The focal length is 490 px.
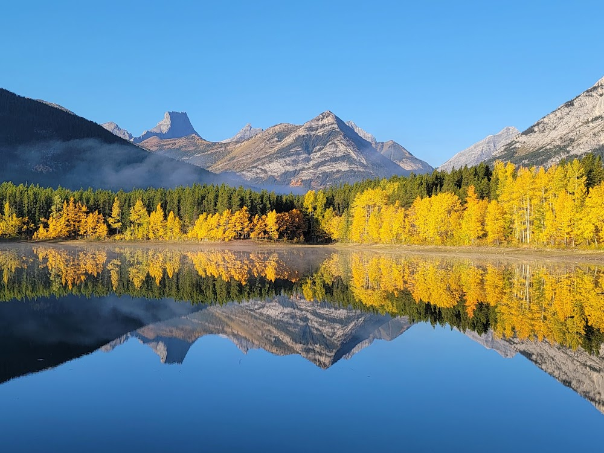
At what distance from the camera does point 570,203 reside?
79.8 metres

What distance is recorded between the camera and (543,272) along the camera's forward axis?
2036 inches

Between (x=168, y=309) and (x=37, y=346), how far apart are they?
32.1 ft

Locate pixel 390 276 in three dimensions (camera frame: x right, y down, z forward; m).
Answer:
(8.85, 4.98, 48.69)

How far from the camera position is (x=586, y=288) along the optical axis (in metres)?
37.5

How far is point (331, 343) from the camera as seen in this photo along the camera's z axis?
21.2 m

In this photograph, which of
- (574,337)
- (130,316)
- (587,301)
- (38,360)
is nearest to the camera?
(38,360)

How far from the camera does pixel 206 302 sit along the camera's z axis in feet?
104

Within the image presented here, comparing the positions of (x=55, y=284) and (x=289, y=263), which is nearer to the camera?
(x=55, y=284)

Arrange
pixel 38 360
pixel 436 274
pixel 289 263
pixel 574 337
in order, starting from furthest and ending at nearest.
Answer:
pixel 289 263 > pixel 436 274 > pixel 574 337 > pixel 38 360

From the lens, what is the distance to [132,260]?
70625mm

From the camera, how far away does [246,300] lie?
3228 centimetres

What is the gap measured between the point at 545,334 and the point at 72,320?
22513mm

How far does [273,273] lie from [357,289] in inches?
618

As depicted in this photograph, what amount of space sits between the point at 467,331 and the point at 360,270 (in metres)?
33.1

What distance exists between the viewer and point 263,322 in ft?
81.3

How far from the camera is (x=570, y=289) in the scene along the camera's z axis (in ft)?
122

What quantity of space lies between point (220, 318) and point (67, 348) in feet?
29.5

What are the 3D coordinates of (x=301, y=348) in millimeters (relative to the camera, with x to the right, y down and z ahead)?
(-13, 5132, 20531)

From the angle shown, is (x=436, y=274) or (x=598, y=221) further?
(x=598, y=221)

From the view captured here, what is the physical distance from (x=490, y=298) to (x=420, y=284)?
8495 millimetres

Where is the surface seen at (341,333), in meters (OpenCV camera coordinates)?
(1.90, 5.12, 23.41)

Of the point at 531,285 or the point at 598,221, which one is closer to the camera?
the point at 531,285
